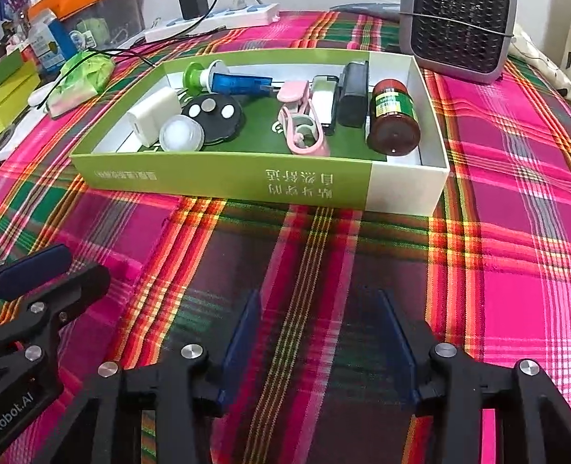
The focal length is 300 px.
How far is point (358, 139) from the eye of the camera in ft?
0.601

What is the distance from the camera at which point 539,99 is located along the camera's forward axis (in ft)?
0.712

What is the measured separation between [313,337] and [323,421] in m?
0.036

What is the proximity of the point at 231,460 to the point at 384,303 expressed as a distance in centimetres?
8.8

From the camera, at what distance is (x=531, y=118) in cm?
19.2

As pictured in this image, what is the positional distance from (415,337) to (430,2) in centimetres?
27.7

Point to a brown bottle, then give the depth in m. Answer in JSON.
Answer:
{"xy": [393, 119], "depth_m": 0.150}

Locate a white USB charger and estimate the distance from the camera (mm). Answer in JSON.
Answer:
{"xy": [152, 117], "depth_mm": 191}

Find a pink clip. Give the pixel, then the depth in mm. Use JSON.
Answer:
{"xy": [303, 123], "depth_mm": 173}

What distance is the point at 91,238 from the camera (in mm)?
164

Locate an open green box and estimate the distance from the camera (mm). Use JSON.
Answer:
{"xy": [221, 179], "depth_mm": 152}

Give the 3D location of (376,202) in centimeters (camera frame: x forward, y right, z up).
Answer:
(14.2, 4.5, 1.5)

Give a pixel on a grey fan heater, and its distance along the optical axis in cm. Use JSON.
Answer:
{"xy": [458, 18], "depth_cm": 18.1}

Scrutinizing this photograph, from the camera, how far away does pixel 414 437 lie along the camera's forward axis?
86mm

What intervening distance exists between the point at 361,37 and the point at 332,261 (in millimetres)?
335

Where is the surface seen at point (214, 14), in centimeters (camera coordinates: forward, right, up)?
(40.3, -13.6, 37.7)

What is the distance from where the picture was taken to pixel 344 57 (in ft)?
0.686

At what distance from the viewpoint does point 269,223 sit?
0.505 feet

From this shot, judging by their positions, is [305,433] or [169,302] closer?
[305,433]

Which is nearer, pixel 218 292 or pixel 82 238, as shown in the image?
pixel 218 292

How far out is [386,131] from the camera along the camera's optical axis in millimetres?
158

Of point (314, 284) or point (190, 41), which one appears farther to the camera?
point (190, 41)
